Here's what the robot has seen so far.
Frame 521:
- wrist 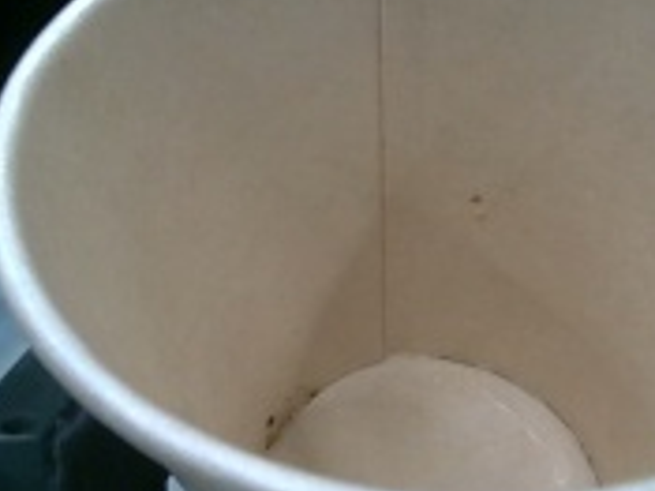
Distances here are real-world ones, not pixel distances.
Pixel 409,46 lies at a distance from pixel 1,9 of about 131.5 cm.
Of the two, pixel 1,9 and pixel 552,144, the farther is pixel 1,9.
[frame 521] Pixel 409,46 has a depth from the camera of 9.2 cm.
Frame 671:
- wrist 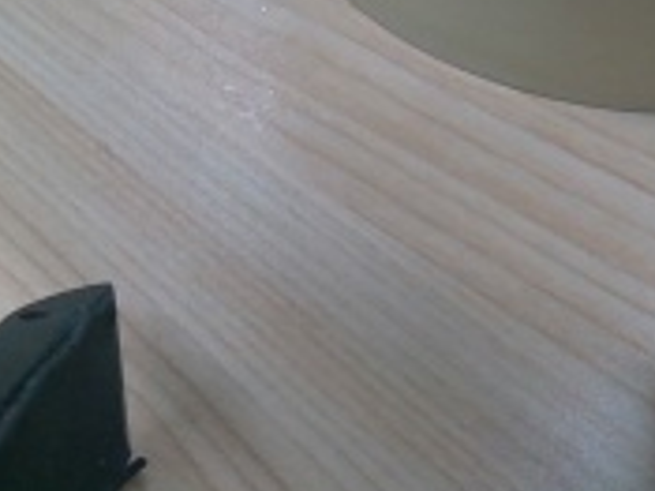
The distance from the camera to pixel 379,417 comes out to 10.5 cm.
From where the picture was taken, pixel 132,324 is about 11.3 cm away.
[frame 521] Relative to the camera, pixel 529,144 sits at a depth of 9.5 cm.
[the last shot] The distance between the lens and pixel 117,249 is 11.9 cm.
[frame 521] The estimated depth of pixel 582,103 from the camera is 8.8 cm.
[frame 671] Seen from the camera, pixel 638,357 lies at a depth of 10.8 cm.
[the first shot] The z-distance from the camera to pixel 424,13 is 8.9 cm.
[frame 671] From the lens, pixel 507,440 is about 10.3 cm away.
